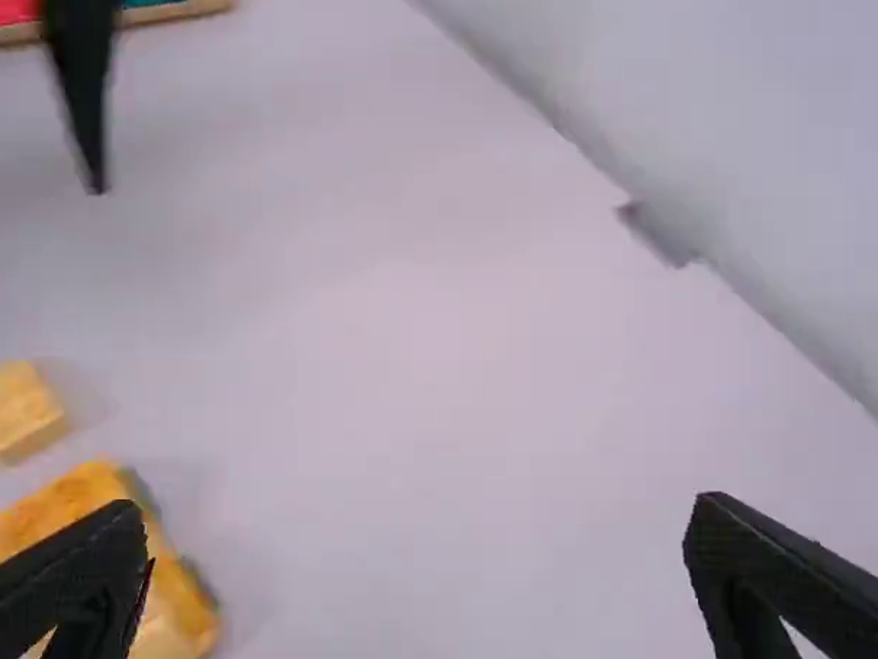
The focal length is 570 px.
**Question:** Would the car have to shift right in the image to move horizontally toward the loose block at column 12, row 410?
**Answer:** no

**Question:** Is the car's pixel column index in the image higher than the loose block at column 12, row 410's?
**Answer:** yes

